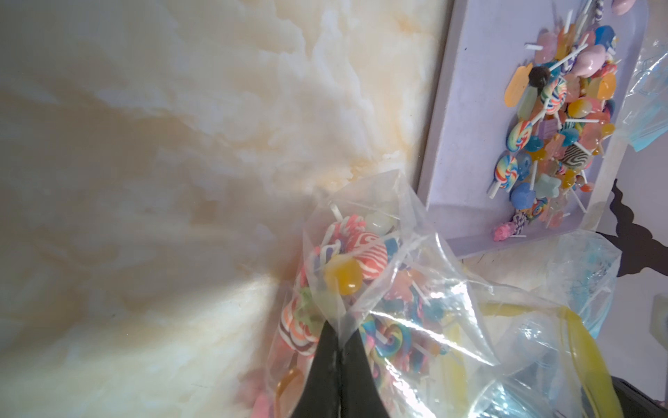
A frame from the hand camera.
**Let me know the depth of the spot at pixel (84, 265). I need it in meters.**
The camera is 0.075 metres from the spot at pixel (84, 265).

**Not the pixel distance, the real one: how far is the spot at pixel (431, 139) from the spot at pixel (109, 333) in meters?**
Estimated: 0.169 metres.

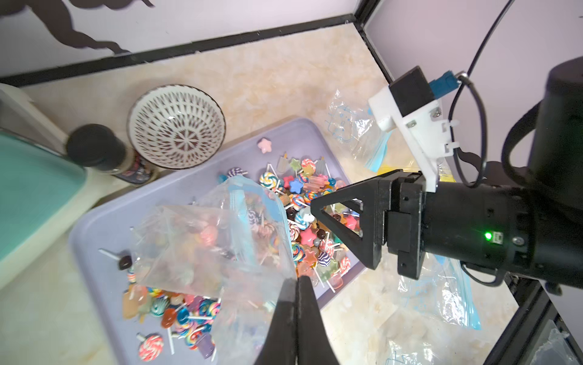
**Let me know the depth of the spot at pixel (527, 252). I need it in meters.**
The camera is 0.131 metres from the spot at pixel (527, 252).

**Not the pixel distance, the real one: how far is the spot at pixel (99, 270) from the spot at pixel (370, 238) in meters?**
Estimated: 0.317 metres.

